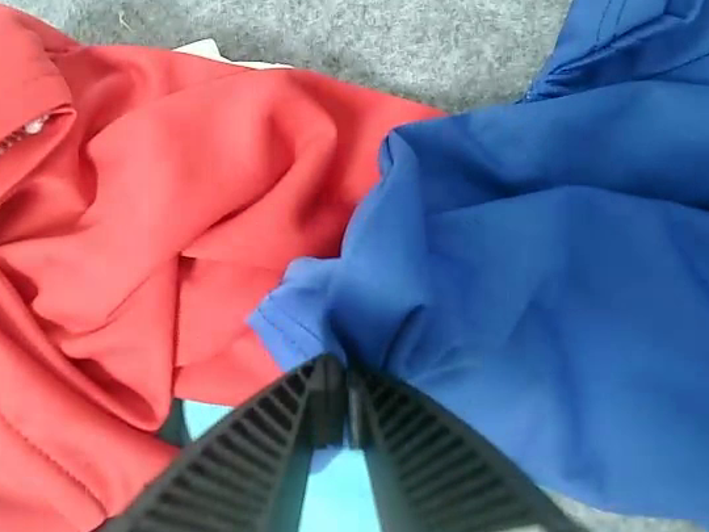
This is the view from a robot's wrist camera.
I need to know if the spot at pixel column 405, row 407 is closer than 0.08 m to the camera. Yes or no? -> no
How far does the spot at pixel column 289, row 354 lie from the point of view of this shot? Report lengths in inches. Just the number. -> 5.8
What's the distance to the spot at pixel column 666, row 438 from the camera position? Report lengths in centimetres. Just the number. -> 15.6
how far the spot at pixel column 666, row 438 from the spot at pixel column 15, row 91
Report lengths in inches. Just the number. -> 7.9
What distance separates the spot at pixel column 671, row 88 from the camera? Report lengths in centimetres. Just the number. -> 16.9
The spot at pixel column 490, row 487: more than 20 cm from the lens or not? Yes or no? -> no
